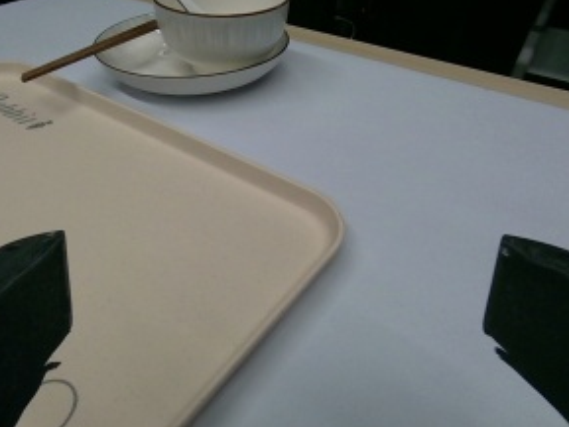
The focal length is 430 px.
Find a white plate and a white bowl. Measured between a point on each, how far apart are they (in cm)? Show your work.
White plate: pixel (174, 77), depth ≈ 33.2 cm
White bowl: pixel (221, 38), depth ≈ 32.9 cm
Offset in the image plane ≈ 4.7 cm
Depth offset = 33.2 − 32.9 = 0.3 cm
Straight-line distance = √(offset in the image plane² + depth offset²) = √(4.7² + 0.3²) = 4.7 cm
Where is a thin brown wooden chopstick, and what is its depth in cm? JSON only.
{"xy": [134, 32], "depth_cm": 35.9}
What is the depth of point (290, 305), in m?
0.195
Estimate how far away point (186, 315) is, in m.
0.201
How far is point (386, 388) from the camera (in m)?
0.174
